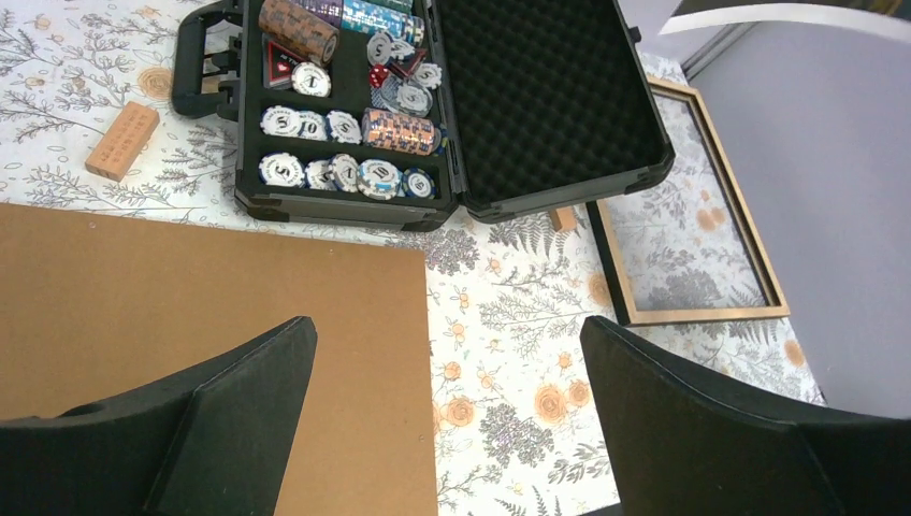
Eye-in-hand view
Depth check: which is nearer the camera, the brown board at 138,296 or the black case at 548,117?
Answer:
The brown board.
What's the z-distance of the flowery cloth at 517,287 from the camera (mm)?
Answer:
About 529 millimeters.
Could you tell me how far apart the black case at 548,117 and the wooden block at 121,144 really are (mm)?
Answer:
About 402 millimeters.
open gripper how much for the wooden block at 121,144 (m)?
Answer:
About 0.031 meters.
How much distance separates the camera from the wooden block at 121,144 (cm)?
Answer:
About 39.4 centimeters.
